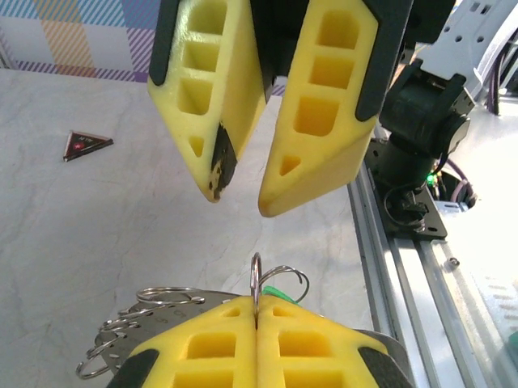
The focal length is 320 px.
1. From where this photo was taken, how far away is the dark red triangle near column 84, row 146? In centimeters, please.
44.1 cm
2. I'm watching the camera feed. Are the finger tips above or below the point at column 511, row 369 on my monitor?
Above
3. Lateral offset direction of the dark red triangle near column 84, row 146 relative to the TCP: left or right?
Left
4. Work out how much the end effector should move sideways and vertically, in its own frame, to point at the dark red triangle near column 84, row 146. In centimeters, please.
23.7 cm left, 6.0 cm down
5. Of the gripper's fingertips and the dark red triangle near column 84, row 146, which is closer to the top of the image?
The dark red triangle near column 84, row 146
